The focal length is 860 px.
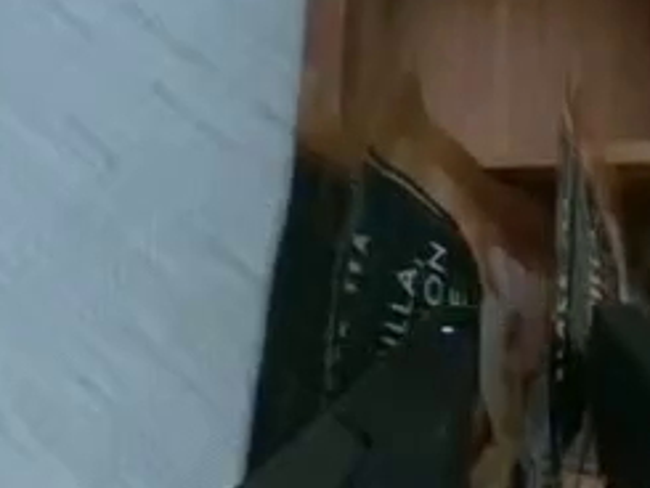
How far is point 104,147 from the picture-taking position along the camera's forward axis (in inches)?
9.04

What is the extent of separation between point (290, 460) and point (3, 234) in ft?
0.596

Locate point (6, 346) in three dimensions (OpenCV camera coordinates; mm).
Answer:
(-76, 24, 223)

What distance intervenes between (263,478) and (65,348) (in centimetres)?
16.3

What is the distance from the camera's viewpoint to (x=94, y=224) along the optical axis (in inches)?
8.86

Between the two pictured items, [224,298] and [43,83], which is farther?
[43,83]

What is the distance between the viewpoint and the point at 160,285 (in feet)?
0.707

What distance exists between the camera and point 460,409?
0.079m

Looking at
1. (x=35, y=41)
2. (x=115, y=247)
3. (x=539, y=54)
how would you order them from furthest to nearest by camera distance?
(x=35, y=41) → (x=115, y=247) → (x=539, y=54)

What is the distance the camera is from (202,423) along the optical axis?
0.204 m

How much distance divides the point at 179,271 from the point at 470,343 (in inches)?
5.21

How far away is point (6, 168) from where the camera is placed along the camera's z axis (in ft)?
0.776

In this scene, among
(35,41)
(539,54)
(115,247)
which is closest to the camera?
(539,54)

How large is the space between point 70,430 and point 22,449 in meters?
0.012

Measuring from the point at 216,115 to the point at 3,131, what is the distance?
0.060 metres

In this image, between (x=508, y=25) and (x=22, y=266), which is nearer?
(x=508, y=25)

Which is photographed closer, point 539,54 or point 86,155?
point 539,54

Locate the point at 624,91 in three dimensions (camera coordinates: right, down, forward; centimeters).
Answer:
(6.9, -3.5, 18.9)

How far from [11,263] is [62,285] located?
0.052ft

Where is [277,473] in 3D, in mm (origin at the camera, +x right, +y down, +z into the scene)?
(-3, 17, 67)

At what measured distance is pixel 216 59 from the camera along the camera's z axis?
22.7cm

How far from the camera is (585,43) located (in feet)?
0.638

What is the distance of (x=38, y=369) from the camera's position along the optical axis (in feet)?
0.718
